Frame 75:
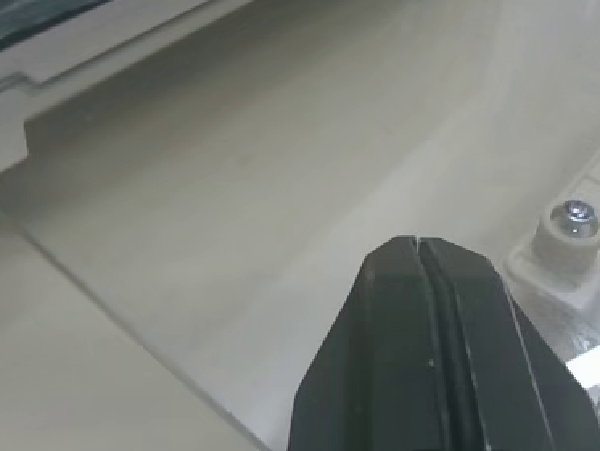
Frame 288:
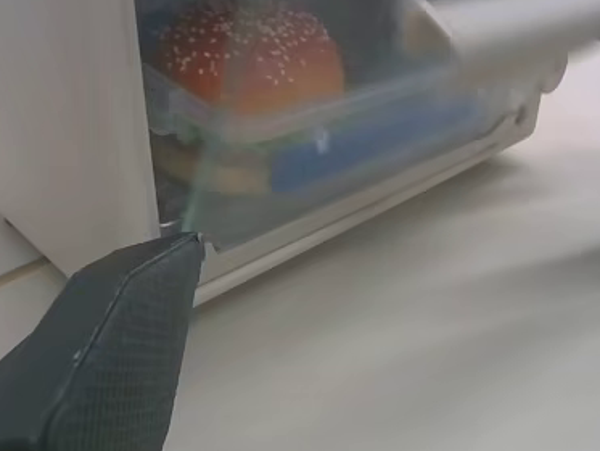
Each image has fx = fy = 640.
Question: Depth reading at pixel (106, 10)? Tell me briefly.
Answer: Pixel (106, 10) sits about 185 mm away.

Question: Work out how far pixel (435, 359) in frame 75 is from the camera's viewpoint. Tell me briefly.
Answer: 64 mm from the camera.

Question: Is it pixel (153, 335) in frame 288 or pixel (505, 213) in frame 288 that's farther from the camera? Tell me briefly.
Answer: pixel (505, 213) in frame 288

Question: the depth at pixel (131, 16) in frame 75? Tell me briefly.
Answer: It's 161 mm away.

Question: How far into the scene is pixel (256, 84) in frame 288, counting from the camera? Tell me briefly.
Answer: Approximately 248 mm.

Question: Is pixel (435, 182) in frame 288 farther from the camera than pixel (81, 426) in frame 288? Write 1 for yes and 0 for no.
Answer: 1

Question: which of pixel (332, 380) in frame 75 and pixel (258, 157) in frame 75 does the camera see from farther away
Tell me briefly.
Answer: Pixel (258, 157) in frame 75 lies farther out.

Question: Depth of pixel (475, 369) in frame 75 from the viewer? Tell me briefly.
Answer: The camera is 62 mm from pixel (475, 369) in frame 75.

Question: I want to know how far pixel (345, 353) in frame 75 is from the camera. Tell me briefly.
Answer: It's roughly 70 mm from the lens.

